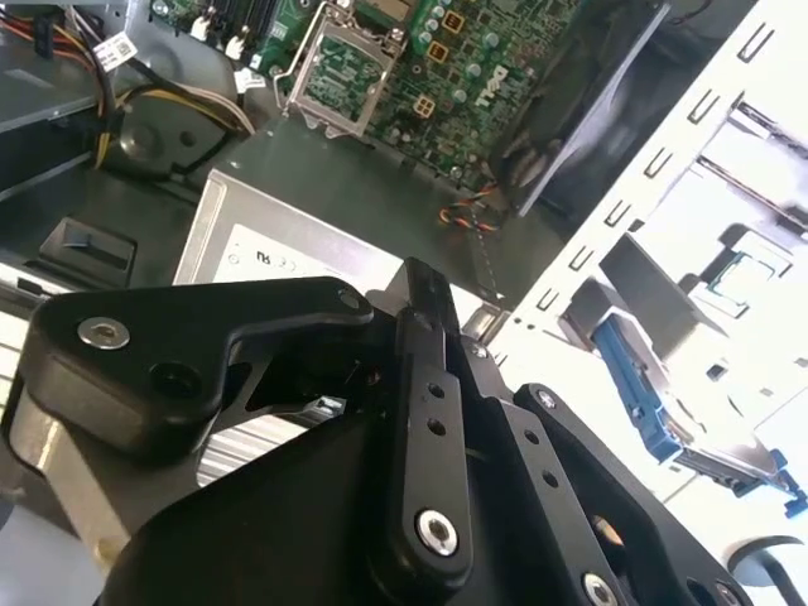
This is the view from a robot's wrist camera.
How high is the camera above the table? 34.4 centimeters
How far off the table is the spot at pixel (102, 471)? 30.4 centimeters
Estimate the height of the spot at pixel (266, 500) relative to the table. 30.5 centimeters
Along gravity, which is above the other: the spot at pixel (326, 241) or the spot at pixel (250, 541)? the spot at pixel (250, 541)
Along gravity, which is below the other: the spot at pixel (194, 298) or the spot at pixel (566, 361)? the spot at pixel (566, 361)
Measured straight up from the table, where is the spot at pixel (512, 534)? 30.1 centimeters
